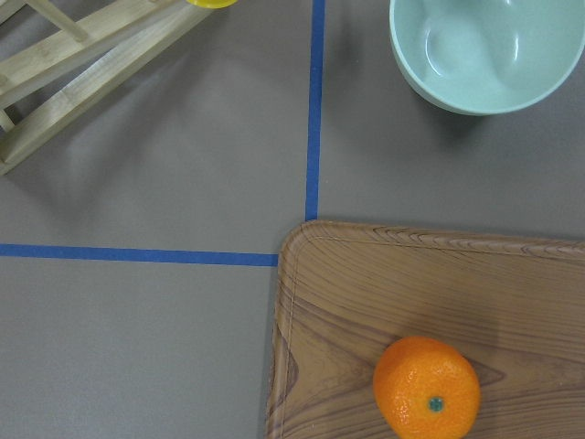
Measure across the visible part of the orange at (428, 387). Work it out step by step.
Real size ≈ 7.0 cm
Endpoints: (373, 387), (479, 387)
Apparent size = 479 - 373 = 106 px
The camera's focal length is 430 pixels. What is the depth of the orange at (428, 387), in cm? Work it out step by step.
Depth = focal length · real size / apparent size = 430 · 7.0 / 106 = 28.4 cm
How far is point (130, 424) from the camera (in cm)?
33.9
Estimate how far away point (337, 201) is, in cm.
34.0
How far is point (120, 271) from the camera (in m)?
0.340
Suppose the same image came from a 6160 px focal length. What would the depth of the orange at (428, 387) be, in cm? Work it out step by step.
Depth = focal length · real size / apparent size = 6160 · 7.0 / 106 = 406.8 cm
